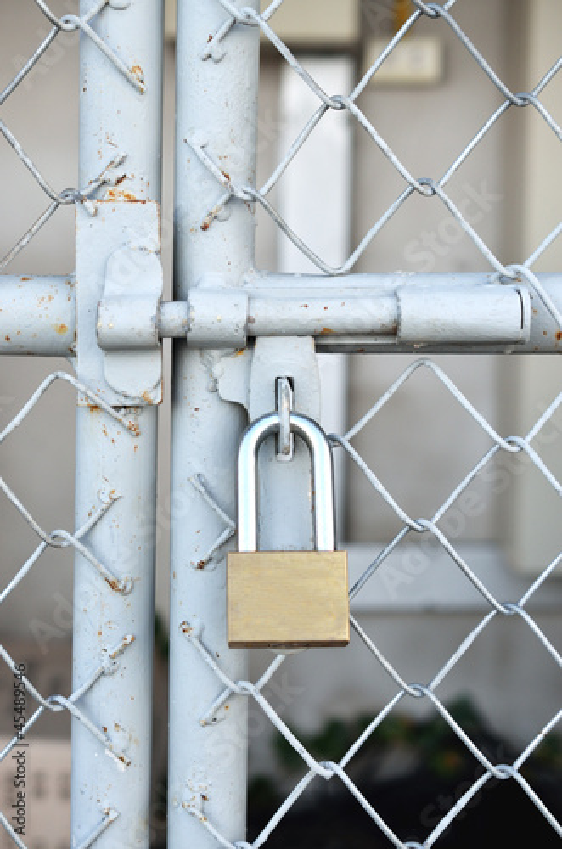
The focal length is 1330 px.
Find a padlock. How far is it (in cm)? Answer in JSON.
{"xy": [292, 574], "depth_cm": 52.1}
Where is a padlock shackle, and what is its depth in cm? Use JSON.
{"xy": [318, 479], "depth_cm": 53.3}
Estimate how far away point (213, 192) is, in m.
0.563
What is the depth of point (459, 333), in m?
0.550
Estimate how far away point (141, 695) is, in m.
0.586
